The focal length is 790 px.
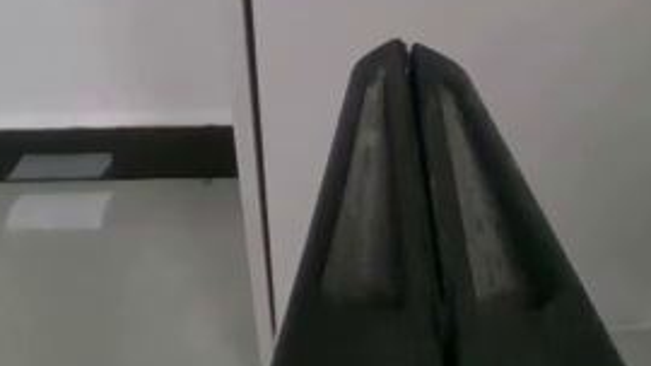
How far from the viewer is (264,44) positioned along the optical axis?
309 mm

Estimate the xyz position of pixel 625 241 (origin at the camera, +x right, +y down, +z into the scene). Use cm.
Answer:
(16.7, 3.2, 43.8)

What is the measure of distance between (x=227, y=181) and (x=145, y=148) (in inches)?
3.34

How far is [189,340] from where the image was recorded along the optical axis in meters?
0.661

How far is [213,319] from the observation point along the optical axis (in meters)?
0.673

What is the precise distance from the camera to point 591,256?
0.447 meters

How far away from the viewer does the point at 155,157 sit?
0.746m

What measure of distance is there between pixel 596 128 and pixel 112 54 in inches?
17.12

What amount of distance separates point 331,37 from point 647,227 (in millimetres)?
225

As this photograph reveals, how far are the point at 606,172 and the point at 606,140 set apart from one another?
0.023 meters

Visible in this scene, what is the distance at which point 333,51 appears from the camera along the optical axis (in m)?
0.316

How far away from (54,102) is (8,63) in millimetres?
53

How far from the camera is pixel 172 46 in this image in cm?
65.7

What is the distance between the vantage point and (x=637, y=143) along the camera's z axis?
374 millimetres

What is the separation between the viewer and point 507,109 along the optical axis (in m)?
0.350

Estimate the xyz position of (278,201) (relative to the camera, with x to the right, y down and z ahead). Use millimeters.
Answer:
(-23, 8, 384)

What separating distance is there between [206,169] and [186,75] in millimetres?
111

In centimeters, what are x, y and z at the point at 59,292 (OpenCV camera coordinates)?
(-22.7, 9.2, 68.6)
